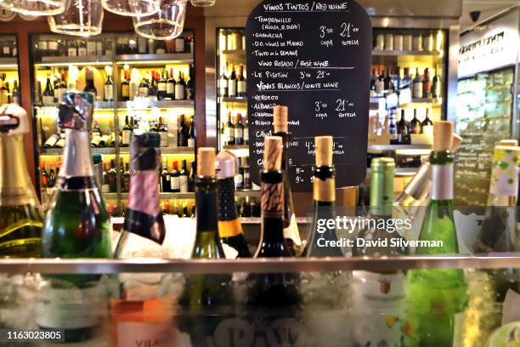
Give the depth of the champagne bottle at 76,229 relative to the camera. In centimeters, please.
77.0
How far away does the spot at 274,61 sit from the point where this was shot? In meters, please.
1.110
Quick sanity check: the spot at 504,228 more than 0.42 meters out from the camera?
yes
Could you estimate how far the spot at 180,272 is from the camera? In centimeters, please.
69.0
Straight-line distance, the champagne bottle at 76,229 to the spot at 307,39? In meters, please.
0.570
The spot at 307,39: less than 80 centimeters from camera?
no
